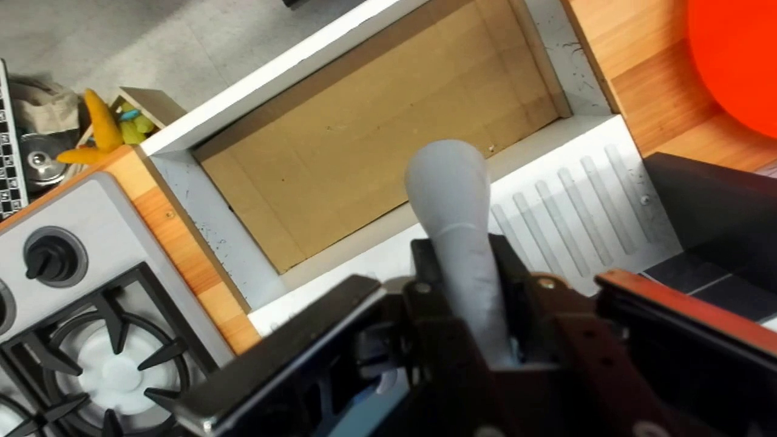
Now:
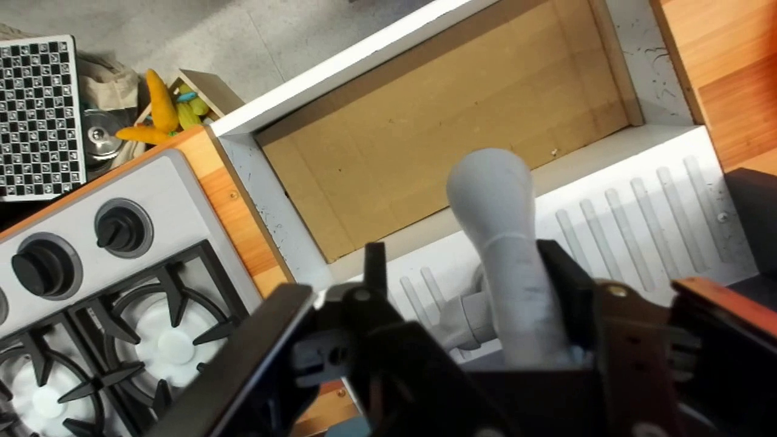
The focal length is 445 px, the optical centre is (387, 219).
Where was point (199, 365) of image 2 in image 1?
[147, 391]
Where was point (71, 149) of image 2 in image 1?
[10, 176]
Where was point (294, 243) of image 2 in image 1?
[240, 257]
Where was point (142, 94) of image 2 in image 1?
[83, 115]
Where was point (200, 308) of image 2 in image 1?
[143, 332]
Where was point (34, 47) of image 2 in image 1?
out of view
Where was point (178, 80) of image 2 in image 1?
[119, 98]
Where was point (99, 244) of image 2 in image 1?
[29, 275]
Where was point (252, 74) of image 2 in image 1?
[199, 87]
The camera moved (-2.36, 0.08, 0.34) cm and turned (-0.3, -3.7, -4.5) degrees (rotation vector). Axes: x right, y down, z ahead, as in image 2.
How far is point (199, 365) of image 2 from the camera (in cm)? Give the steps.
Match in image 1: (147, 391)
Lens distortion: small
Without the rotation = (147, 391) rotated by (0.3, 3.7, 4.5) degrees = (171, 365)
Shift in x = 171 - 199 = -28 px
Pixels from centre = 171 - 387 = -216 px
Depth = (focal length * move right - pixels from centre * move ahead) / shift = (445 * (-2.36) - (-216) * 0.34) / (-28) = (-1050.2 - (-73.44)) / (-28) = -976.76 / (-28) = 34.9 cm
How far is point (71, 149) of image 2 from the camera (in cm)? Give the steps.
Match in image 1: (10, 176)
Lens distortion: small
Without the rotation = (10, 176) rotated by (0.3, 3.7, 4.5) degrees = (61, 149)
Shift in x = 61 - 71 = -10 px
Pixels from centre = 61 - 387 = -326 px
Depth = (focal length * move right - pixels from centre * move ahead) / shift = (445 * (-2.36) - (-326) * 0.34) / (-10) = (-1050.2 - (-110.84)) / (-10) = -939.36 / (-10) = 93.9 cm
